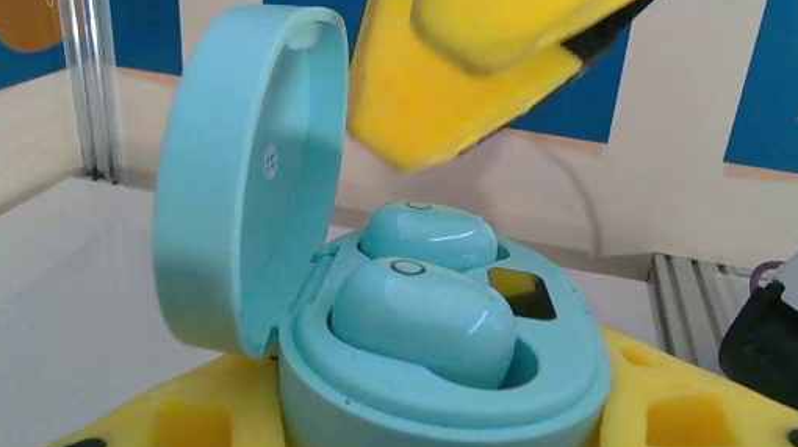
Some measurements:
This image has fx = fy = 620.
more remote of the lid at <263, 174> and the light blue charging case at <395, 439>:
the lid
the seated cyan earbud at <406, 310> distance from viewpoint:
6.6 cm
